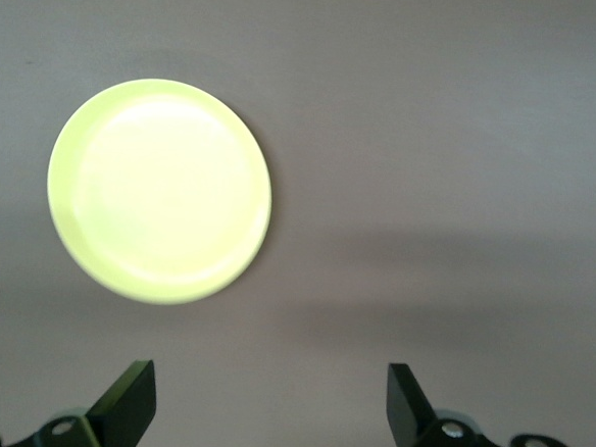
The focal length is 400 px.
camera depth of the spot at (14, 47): 0.328 m.
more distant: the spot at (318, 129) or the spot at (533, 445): The spot at (318, 129).
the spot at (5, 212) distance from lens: 0.349 m.
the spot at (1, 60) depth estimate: 0.330 m.
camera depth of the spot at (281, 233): 0.351 m.
